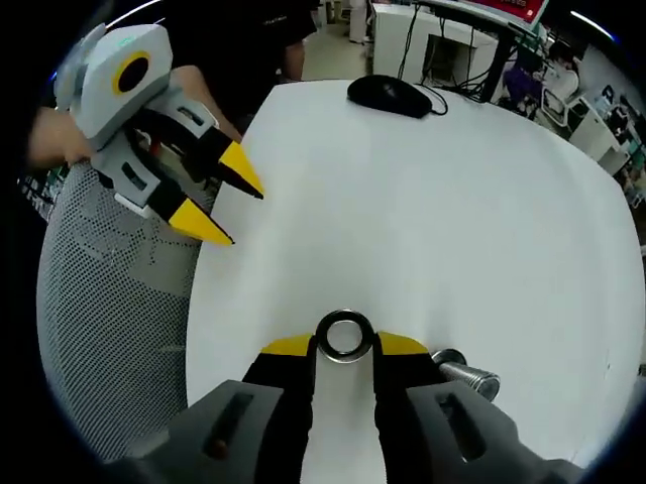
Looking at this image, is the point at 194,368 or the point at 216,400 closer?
the point at 216,400

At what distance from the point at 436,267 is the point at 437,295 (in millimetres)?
23

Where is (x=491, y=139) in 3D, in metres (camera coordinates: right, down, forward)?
(0.218, -0.142, 0.212)

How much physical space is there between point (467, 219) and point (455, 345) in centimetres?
11.2

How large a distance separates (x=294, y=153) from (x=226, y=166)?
0.305 feet

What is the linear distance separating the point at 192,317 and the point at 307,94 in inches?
12.77

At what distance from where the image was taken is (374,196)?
0.184 meters

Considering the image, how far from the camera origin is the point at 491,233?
16.2 cm

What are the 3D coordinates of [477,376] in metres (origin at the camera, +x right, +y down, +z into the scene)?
(0.069, 0.065, 0.069)

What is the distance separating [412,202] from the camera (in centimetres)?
17.9

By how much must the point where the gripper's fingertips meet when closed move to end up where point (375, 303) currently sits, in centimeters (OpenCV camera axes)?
(1.9, -1.0, 2.2)

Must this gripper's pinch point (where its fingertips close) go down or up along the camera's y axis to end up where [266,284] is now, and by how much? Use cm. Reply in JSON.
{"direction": "up", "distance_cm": 2.1}

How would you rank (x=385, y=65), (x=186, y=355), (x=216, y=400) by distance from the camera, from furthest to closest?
(x=385, y=65)
(x=186, y=355)
(x=216, y=400)

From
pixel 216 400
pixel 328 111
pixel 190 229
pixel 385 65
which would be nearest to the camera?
pixel 216 400

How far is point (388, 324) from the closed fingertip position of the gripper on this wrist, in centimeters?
3.1

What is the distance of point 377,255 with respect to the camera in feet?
0.535

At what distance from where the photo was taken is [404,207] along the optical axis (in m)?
0.178

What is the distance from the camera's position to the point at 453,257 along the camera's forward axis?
15.7 centimetres

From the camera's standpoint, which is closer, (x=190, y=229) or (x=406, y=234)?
(x=190, y=229)

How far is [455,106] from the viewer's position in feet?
0.794

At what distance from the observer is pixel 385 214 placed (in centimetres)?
17.6

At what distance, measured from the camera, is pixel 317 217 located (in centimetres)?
17.9

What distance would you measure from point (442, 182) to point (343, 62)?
8.786ft

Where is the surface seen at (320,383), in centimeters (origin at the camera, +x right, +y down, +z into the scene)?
(-1.1, 10.3, 12.9)

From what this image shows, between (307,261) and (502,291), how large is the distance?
17.3 centimetres

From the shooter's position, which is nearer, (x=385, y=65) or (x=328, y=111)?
(x=328, y=111)

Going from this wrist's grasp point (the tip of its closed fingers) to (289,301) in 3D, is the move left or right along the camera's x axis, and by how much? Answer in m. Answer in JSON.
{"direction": "left", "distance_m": 0.046}
